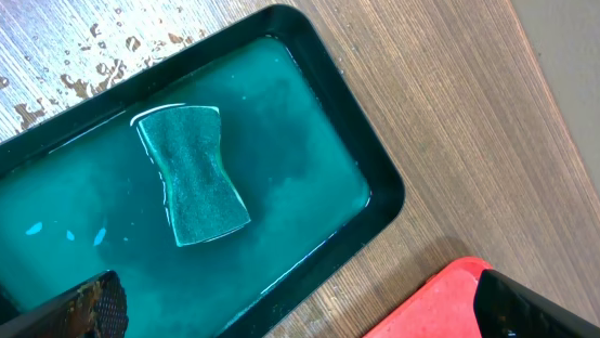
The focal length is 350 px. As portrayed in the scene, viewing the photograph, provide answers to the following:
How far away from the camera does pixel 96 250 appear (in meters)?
0.235

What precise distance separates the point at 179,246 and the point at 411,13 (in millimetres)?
307

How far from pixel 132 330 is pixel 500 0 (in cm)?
49.1

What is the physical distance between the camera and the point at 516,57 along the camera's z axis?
0.405 meters

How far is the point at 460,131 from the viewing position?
366mm

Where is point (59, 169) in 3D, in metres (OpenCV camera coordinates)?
(-0.158, 0.000, 0.229)

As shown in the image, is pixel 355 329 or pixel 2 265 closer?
pixel 2 265

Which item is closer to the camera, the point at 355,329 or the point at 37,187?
the point at 37,187

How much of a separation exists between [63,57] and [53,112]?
0.124 feet

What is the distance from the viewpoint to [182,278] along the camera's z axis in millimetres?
254

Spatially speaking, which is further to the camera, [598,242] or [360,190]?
[598,242]

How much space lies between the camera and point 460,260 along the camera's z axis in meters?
0.340

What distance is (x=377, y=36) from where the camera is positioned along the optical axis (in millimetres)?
334

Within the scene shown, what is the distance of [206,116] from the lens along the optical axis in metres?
0.239

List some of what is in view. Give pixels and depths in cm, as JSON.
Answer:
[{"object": "sponge", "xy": [192, 177], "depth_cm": 23.5}, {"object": "dark green tray", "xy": [385, 186], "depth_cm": 29.9}]

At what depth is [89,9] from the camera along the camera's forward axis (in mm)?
244

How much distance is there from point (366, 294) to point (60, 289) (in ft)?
0.768

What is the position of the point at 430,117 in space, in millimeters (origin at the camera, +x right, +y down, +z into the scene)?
(132, -52, 353)
